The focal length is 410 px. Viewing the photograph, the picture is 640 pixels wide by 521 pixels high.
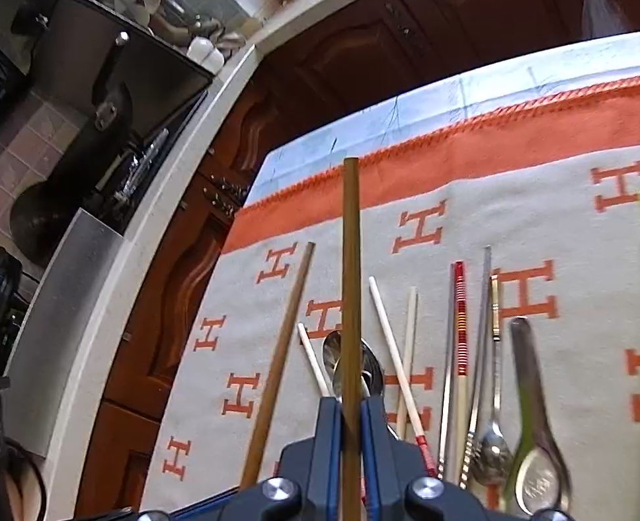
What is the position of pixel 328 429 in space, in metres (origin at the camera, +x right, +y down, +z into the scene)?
(0.002, 0.043, 0.098)

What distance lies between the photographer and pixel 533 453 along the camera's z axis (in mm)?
184

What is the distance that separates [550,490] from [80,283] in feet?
1.960

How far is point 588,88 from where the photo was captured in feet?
1.000

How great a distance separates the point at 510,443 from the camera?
0.650 feet

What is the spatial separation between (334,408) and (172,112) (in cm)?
108.3

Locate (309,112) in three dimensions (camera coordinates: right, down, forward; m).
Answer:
(-0.032, -0.384, 1.005)

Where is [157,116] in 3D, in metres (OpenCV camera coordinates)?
(-0.455, -0.407, 1.021)

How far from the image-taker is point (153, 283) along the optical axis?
0.571 meters

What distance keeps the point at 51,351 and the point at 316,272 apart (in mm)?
383

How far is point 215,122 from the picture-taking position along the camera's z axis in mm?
722

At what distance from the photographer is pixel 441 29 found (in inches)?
29.50

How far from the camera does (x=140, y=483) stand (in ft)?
1.526

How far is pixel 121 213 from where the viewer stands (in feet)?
2.163

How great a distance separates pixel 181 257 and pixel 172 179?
127 mm

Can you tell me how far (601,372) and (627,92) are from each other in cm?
26.9

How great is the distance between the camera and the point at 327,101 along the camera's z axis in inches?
38.32

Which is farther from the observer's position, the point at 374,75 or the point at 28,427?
the point at 374,75

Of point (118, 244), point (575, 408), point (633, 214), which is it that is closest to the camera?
point (575, 408)

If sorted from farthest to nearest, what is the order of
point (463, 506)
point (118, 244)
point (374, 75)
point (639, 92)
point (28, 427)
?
point (374, 75) > point (118, 244) > point (28, 427) > point (639, 92) > point (463, 506)

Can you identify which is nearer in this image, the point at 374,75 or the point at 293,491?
the point at 293,491

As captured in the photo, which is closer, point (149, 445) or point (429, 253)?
point (429, 253)

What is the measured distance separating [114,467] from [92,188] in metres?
0.600
